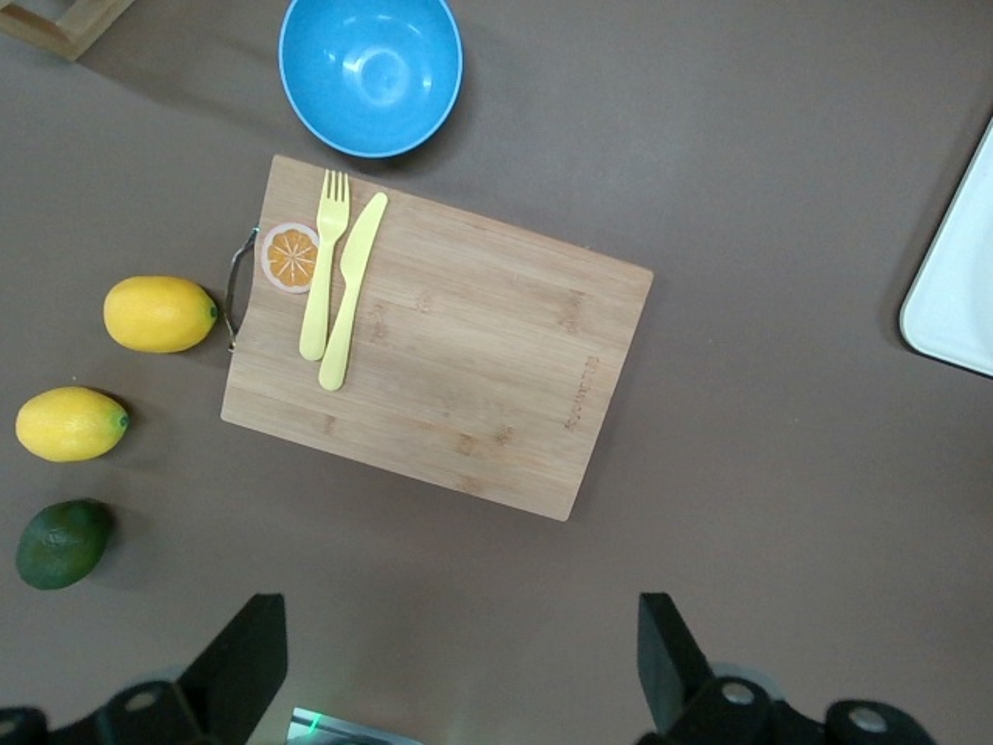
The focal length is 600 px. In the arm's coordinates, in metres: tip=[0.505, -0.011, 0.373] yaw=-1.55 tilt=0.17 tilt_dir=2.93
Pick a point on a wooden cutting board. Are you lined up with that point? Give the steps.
Wooden cutting board: at (494, 326)
Going straight down, the gripper lands at: (505, 344)
Offset right in the picture: about -0.010 m
Offset up in the picture: about 0.016 m
Picture right, in the arm's axes = (cos(yaw), sin(yaw)) = (cos(-1.55), sin(-1.55)) = (0.021, -1.000)
Picture up, in the arm's axes = (-sin(yaw), cos(yaw)) = (1.000, 0.021)
Move = offset right * picture right + offset up * picture up = -0.010 * (0.021, -1.000) + 0.016 * (1.000, 0.021) = (0.016, 0.010) m
Target = tip + move = (0.505, -0.011) + (0.016, 0.010) = (0.521, -0.001) m
Distance to move = sqrt(0.016^2 + 0.010^2) = 0.019 m
Lined up (within 0.02 m)? 0.019 < 0.02, so yes
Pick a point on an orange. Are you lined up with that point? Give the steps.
Orange: at (290, 241)
Going straight down, the gripper lands at: (505, 344)
Offset right in the picture: about -0.179 m
Offset up in the picture: about 0.091 m
Picture right, in the arm's axes = (cos(yaw), sin(yaw)) = (cos(-1.55), sin(-1.55)) = (0.021, -1.000)
Picture up, in the arm's axes = (-sin(yaw), cos(yaw)) = (1.000, 0.021)
Move = offset right * picture right + offset up * picture up = -0.179 * (0.021, -1.000) + 0.091 * (1.000, 0.021) = (0.087, 0.181) m
Target = tip + move = (0.505, -0.011) + (0.087, 0.181) = (0.592, 0.170) m
Distance to move = sqrt(0.087^2 + 0.181^2) = 0.201 m
Lined up (within 0.02 m)? 0.201 >= 0.02, so no
